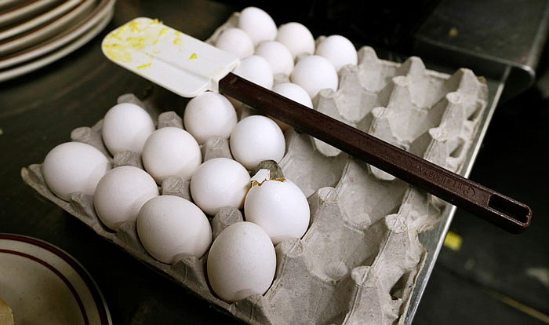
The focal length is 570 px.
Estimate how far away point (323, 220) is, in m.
0.398
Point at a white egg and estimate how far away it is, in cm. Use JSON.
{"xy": [241, 262], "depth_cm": 34.8}
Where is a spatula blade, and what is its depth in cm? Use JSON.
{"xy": [167, 56], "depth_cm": 47.0}
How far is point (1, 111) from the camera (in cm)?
52.7
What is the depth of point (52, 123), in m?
0.515
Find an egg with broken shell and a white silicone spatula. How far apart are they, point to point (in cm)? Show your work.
Egg with broken shell: at (278, 209), depth ≈ 37.4 cm
White silicone spatula: at (215, 74), depth ≈ 44.7 cm
Offset in the image plane ≈ 11.0 cm
Depth offset = 44.7 − 37.4 = 7.3 cm
Total distance = √(offset in the image plane² + depth offset²) = √(11.0² + 7.3²) = 13.2 cm
